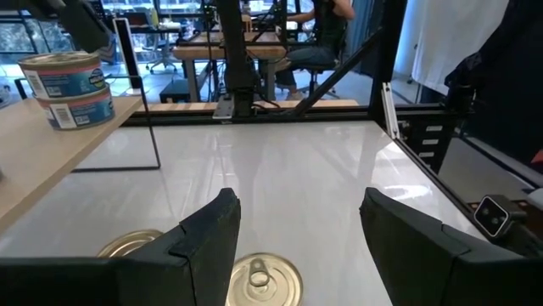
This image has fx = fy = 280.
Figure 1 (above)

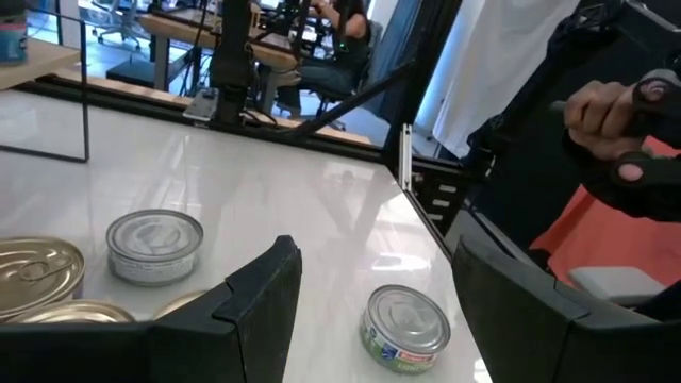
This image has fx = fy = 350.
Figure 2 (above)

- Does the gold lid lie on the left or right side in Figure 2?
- Left.
